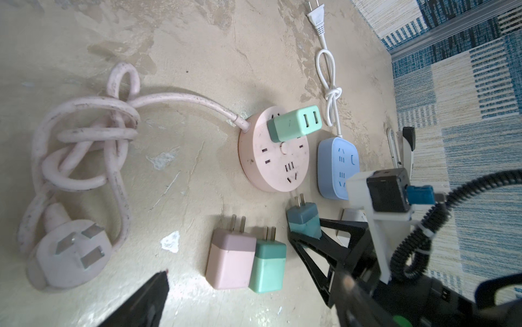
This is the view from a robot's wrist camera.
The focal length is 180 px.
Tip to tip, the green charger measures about 58 mm.
